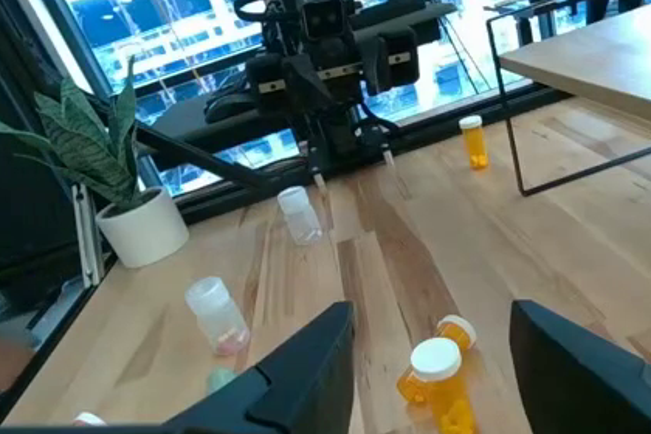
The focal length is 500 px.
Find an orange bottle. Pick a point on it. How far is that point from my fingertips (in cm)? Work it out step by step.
Where the fingertips would meet: pixel (442, 321), depth ~ 10.9 cm
Orange bottle: pixel (436, 357), depth ~ 26.7 cm
Ahead = object depth - fingertip depth = 26.7 - 10.9 = 15.8 cm
Right of the fingertips ~ 1.2 cm
Down from the fingertips ~ 4.6 cm
Distance = sqrt(ahead**2 + right**2 + down**2) = sqrt(15.8**2 + 1.2**2 + 4.6**2) = 16.5 cm
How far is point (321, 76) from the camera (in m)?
0.545
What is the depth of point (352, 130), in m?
0.744
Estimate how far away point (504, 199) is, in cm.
53.9
